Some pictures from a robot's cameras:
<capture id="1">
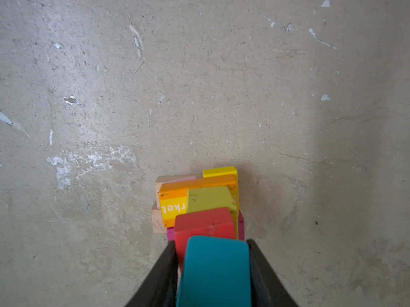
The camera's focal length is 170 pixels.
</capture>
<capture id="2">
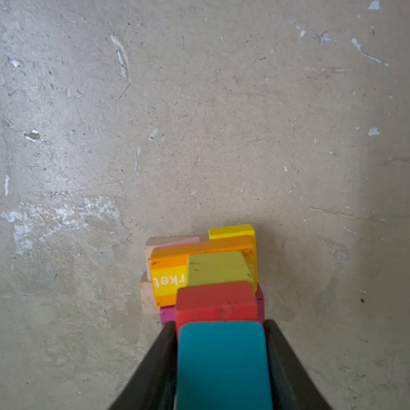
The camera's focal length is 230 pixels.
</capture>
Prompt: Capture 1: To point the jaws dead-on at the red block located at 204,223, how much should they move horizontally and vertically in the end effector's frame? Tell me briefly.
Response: 2mm to the left and 21mm up, then it's aligned.

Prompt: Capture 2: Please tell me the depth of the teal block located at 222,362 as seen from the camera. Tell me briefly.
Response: Roughly 76mm.

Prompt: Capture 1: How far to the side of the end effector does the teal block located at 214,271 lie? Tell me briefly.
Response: Should be 3mm to the right.

